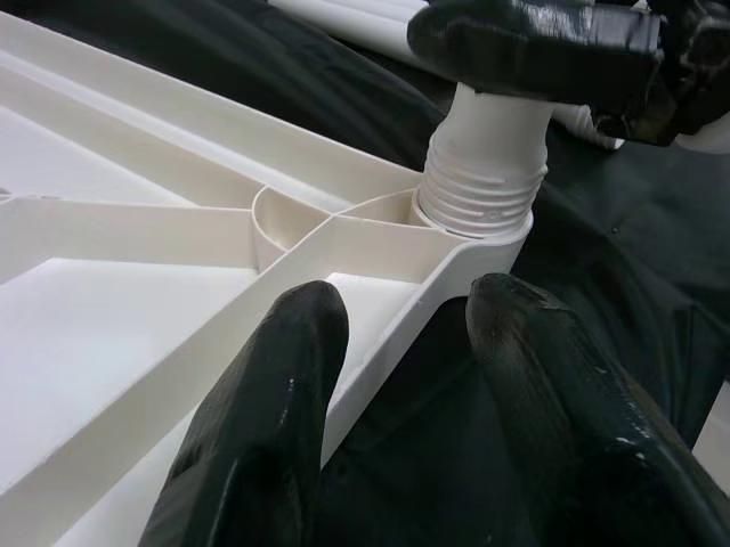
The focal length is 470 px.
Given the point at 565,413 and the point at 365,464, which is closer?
the point at 565,413

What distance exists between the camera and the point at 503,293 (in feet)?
0.28

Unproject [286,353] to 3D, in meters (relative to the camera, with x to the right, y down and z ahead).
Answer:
(-0.013, 0.012, 0.069)

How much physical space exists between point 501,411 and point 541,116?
0.12 m

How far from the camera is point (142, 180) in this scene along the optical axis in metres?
0.26

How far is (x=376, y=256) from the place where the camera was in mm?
198

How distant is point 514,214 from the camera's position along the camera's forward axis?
7.61 inches

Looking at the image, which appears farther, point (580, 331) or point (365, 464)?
point (365, 464)

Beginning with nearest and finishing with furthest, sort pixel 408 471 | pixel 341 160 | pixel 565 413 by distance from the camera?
1. pixel 565 413
2. pixel 408 471
3. pixel 341 160

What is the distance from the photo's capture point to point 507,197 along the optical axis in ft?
0.61

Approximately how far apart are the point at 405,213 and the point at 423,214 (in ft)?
0.07

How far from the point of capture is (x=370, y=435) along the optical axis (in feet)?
0.56

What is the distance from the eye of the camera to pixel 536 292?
0.276 feet

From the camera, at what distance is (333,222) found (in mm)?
192

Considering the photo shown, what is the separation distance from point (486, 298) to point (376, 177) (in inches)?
6.08

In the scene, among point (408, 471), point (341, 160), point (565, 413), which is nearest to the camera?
point (565, 413)

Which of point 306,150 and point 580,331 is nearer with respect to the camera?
point 580,331

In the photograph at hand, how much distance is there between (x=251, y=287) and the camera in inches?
6.26

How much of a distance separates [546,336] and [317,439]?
3.8 cm

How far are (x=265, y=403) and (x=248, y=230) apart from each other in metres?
0.14

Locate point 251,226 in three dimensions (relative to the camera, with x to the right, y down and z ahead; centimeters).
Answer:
(-5.0, -1.9, 19.4)

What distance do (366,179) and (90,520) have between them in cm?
18.0

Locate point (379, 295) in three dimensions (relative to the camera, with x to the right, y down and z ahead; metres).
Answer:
(0.003, 0.010, 0.195)
